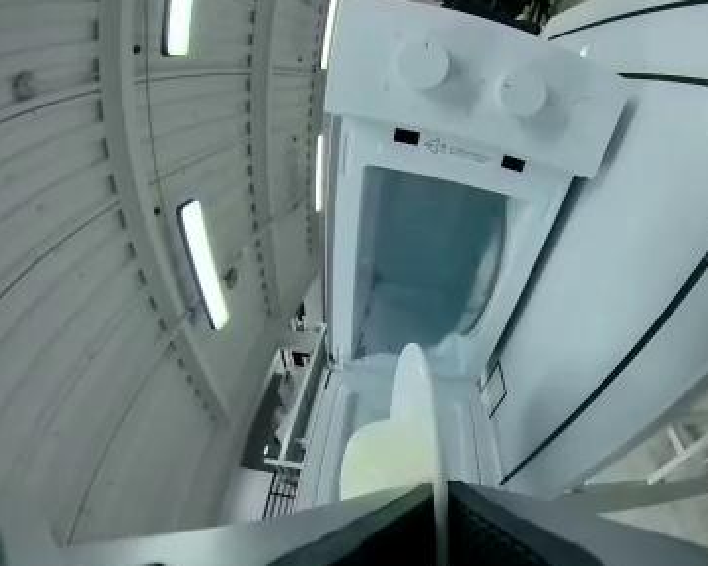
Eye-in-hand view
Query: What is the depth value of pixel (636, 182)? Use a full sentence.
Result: The estimated depth of pixel (636, 182) from the camera is 168 mm.
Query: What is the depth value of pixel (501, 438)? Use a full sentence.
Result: The estimated depth of pixel (501, 438) from the camera is 324 mm.
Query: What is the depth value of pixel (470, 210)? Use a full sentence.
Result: The estimated depth of pixel (470, 210) from the camera is 522 mm.
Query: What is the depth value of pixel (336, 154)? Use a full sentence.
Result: The estimated depth of pixel (336, 154) from the camera is 289 mm.
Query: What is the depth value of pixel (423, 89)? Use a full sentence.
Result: The estimated depth of pixel (423, 89) from the camera is 214 mm.
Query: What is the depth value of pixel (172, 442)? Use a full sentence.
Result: The estimated depth of pixel (172, 442) from the camera is 2481 mm.
